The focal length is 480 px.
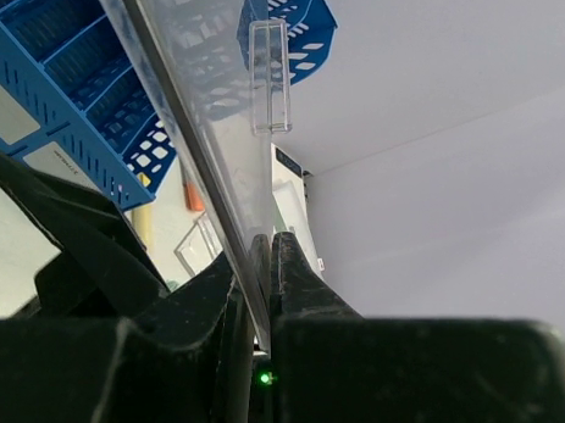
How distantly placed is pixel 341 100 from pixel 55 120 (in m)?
0.597

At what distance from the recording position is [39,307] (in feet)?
0.821

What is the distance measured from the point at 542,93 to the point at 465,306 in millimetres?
452

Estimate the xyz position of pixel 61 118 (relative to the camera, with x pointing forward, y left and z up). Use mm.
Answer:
(430, 201, 84)

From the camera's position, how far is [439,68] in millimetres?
856

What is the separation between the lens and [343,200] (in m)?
1.110

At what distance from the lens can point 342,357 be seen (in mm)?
33

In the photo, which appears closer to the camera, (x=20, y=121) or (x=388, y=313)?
(x=20, y=121)

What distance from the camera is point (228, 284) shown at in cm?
9.8

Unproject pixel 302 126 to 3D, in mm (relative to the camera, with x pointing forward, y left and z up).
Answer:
(984, -40, 177)

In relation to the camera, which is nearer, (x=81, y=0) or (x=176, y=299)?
(x=176, y=299)

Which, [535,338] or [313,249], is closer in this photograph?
[535,338]

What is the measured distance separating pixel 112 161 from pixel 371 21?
49.4 cm

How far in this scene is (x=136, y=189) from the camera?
46.8cm

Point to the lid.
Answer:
[182, 37]

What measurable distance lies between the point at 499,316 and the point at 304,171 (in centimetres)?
52.6

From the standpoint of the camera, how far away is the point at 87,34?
0.609 m

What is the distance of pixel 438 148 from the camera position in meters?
1.023
